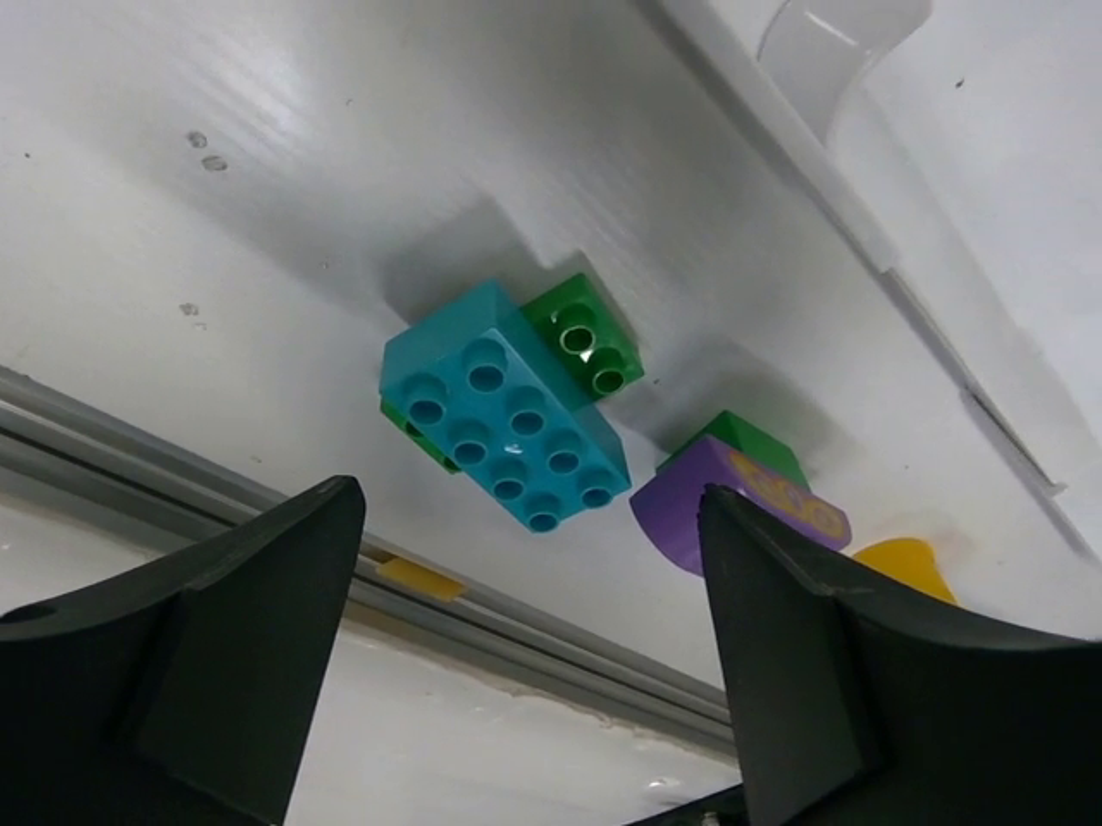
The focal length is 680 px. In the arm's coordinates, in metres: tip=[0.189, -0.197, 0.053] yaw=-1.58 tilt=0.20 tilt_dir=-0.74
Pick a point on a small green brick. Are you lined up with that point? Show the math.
Small green brick: pixel (572, 319)
Where the gripper would land: (517, 443)
Offset right in the picture ≈ 0.015 m
Offset up in the picture ≈ 0.021 m
Picture right, in the arm's axes = (cos(yaw), sin(yaw)) = (cos(-1.58), sin(-1.58)) = (-0.009, -1.000)
Picture up, in the arm's axes = (-sin(yaw), cos(yaw)) = (1.000, -0.009)
Move = offset right × picture right + offset up × picture up = 0.015 × (-0.009, -1.000) + 0.021 × (1.000, -0.009) = (0.021, -0.015) m
New position = tip + move = (0.189, -0.197) + (0.021, -0.015) = (0.210, -0.212) m
Distance to move = √(0.021² + (-0.015)²) = 0.026 m
Lined up (within 0.02 m)? 0.026 ≥ 0.02, so no
